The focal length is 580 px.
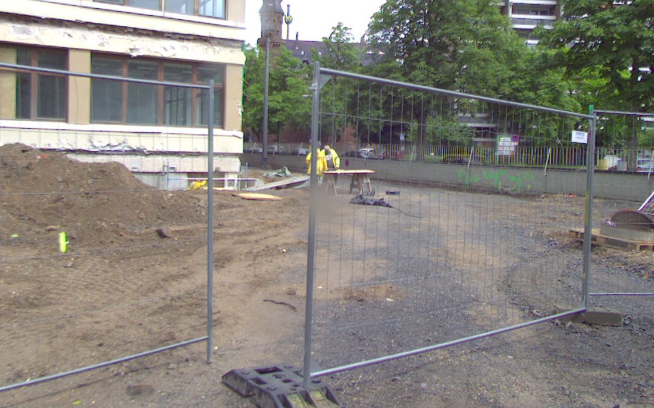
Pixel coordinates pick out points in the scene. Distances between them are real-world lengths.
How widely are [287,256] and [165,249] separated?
5.78 ft

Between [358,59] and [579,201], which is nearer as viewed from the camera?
[579,201]

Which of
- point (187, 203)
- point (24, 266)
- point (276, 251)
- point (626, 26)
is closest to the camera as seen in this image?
point (24, 266)

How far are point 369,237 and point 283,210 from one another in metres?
3.98

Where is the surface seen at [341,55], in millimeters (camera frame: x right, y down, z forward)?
(1037, -10237, 40986)

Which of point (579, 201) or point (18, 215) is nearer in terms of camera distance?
point (18, 215)

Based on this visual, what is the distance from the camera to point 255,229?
35.9 ft

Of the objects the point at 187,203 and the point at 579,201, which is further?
the point at 579,201

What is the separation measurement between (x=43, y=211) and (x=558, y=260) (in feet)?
28.2

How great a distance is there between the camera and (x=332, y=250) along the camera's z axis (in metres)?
9.22

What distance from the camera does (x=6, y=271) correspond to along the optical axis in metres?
6.51

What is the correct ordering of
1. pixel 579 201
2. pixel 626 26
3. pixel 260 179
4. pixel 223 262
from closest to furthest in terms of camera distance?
pixel 223 262 < pixel 579 201 < pixel 626 26 < pixel 260 179

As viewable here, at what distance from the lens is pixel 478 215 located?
14707mm

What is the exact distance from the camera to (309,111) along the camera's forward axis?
40.7m

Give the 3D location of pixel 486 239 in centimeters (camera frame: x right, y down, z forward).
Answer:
(285, 60, 1047)

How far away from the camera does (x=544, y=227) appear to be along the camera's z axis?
11.4 meters

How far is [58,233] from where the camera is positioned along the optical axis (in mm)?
9298

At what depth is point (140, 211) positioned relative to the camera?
11136 millimetres

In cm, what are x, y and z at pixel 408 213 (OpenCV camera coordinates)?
(204, 22, 1447)

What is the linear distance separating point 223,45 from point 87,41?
513 cm

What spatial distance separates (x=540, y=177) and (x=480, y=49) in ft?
32.6

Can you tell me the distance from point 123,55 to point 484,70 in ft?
57.1

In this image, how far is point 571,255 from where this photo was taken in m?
9.04
